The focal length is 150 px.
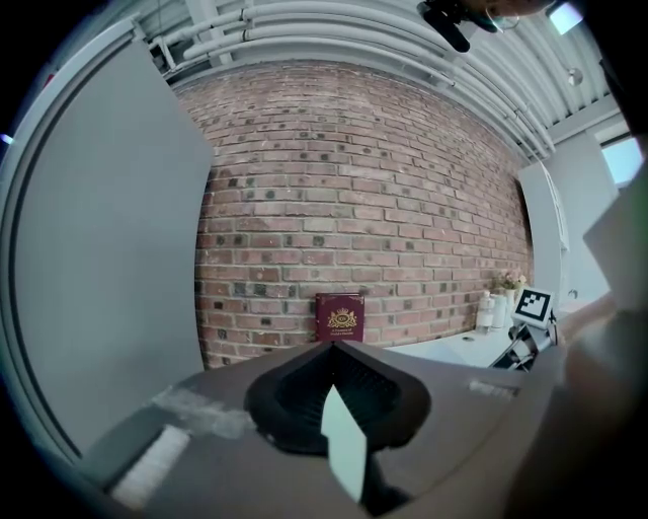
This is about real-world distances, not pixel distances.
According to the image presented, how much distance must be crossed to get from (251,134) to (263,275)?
0.622 m

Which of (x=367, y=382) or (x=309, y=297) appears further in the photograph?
(x=309, y=297)

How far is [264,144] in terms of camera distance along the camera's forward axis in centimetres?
52.3

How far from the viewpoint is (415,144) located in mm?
588

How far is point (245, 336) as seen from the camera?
0.482 meters

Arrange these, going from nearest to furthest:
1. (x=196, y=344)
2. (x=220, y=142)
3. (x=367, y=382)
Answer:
(x=367, y=382)
(x=196, y=344)
(x=220, y=142)

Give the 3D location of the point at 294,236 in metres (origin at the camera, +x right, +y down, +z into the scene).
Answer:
(-0.114, -0.085, 0.518)

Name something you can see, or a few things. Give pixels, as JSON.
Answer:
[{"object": "pale green strip", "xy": [344, 447]}]

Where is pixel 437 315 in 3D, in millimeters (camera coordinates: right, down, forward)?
(480, 236, 556)

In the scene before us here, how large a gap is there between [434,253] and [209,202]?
0.946 meters

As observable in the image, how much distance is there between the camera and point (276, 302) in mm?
501

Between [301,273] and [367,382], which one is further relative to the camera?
[301,273]

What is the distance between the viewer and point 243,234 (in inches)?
19.73

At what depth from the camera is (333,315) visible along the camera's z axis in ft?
1.531

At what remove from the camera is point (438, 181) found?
1.930ft

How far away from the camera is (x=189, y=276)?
38.8 centimetres

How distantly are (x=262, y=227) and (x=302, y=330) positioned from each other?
390mm

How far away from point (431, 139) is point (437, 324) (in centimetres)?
95.3
